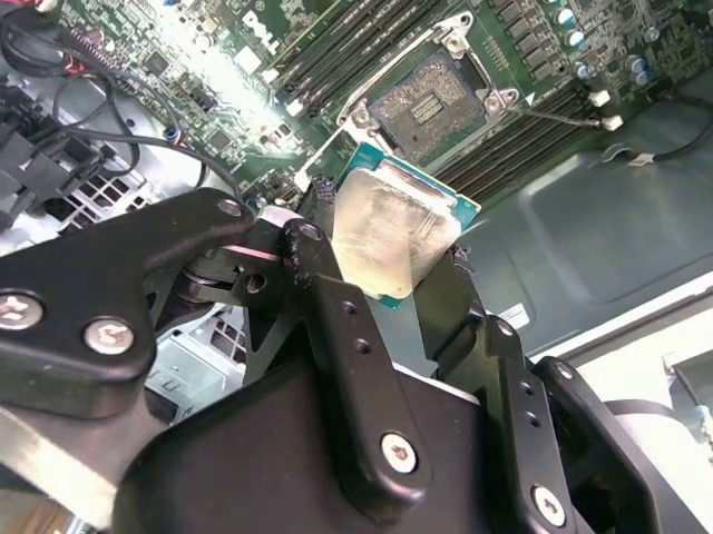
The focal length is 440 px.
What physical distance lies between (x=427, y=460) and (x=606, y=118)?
0.285 meters

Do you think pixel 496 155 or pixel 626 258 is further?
pixel 496 155

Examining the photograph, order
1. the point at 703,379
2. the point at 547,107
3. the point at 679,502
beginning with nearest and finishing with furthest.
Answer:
the point at 679,502, the point at 547,107, the point at 703,379

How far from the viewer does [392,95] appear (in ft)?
0.920

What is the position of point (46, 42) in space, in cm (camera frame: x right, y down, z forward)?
(-18.5, -13.4, 26.3)

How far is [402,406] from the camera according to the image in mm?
70

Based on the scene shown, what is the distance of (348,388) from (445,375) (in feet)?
0.191

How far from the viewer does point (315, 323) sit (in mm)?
82

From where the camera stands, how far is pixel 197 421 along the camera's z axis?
2.40 inches

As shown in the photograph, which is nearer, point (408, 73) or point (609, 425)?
point (609, 425)

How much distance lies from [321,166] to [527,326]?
173mm

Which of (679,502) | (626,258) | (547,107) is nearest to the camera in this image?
(679,502)

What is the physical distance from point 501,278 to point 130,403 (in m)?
0.247

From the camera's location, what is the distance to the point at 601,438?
0.094m

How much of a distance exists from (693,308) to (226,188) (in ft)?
0.974

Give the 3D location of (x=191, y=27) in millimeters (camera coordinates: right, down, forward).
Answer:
(-98, -143, 263)

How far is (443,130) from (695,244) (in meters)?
0.156

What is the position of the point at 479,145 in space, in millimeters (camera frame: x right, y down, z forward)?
(85, -82, 300)

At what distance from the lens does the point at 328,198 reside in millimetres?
135

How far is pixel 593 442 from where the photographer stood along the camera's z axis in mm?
95

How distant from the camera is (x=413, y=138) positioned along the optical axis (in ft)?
0.972

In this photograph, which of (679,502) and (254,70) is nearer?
(679,502)

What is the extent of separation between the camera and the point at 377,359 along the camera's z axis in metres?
0.077
